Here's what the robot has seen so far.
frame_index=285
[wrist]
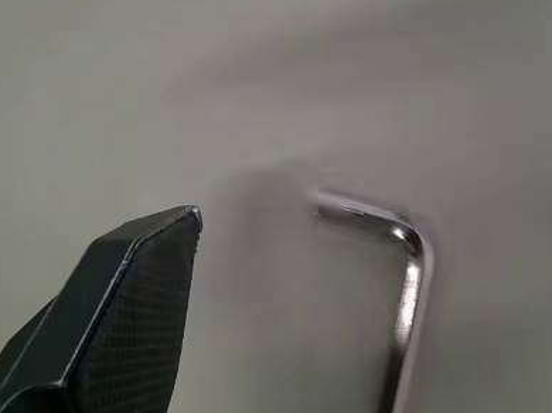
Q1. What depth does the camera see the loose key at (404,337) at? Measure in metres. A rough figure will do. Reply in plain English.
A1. The camera is separated from the loose key at (404,337) by 0.12 metres.

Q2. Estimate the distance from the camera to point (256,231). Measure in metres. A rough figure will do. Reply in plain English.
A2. Point (256,231) appears at a camera distance of 0.13 metres.

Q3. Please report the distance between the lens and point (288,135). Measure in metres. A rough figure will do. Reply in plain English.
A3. Point (288,135) is at a depth of 0.14 metres.

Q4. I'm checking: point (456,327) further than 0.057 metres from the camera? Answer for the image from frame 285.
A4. Yes.

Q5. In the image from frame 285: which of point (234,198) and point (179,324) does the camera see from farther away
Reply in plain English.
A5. Between point (179,324) and point (234,198), the one that lies farther from the camera is point (234,198).

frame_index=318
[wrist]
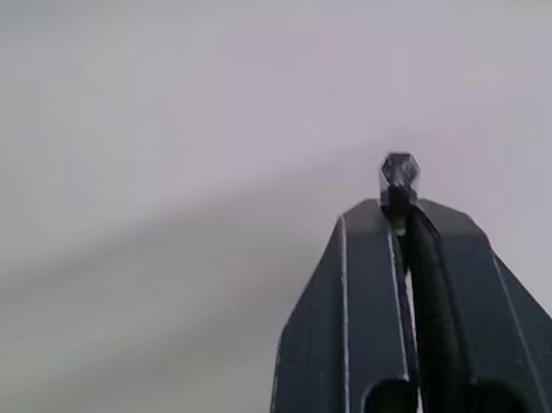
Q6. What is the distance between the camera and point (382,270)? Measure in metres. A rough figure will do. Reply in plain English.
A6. The camera's distance to point (382,270) comes out to 0.07 metres.

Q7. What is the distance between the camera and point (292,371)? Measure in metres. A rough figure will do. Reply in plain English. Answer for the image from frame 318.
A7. The camera sees point (292,371) at a depth of 0.06 metres.

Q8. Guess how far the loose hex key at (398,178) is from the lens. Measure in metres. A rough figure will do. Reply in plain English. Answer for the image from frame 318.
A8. The loose hex key at (398,178) lies at roughly 0.09 metres from the camera.

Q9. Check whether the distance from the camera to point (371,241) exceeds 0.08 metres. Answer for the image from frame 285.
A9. Yes.

